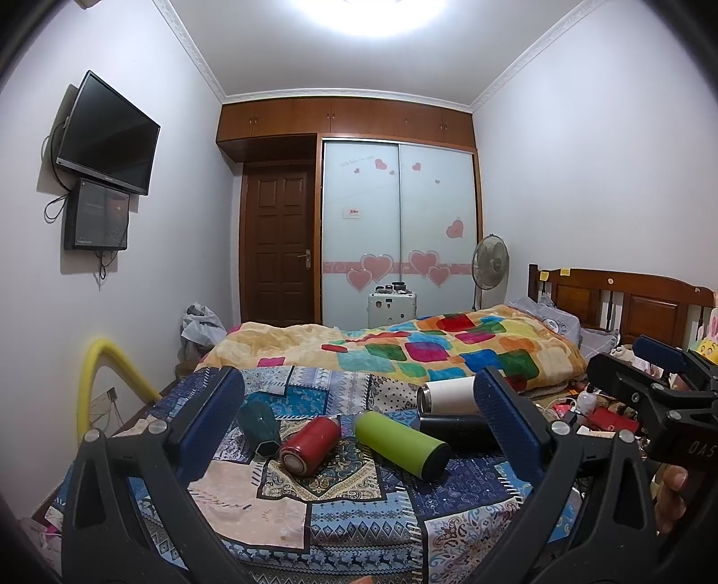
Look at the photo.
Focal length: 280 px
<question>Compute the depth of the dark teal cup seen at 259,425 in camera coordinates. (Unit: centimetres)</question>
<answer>39.6 cm.</answer>
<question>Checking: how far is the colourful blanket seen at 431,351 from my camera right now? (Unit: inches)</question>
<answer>39.9 in.</answer>
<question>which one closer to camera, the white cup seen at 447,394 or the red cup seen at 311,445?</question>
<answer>The red cup.</answer>
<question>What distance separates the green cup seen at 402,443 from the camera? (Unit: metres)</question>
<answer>0.356 m.</answer>
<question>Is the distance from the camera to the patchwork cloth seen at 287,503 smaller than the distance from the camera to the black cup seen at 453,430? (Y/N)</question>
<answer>Y.</answer>
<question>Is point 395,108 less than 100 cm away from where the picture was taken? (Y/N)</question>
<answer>N.</answer>
